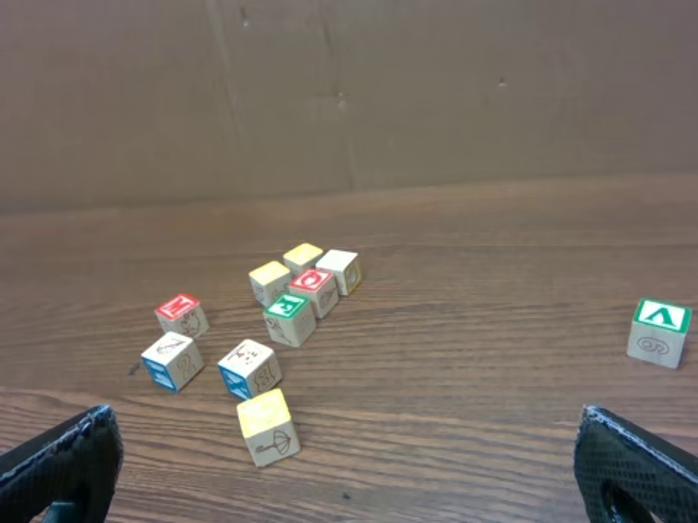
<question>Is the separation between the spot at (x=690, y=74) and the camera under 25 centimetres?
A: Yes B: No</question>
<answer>B</answer>
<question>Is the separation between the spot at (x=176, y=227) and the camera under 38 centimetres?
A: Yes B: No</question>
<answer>B</answer>
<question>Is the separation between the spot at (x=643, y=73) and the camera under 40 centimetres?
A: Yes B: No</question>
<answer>B</answer>
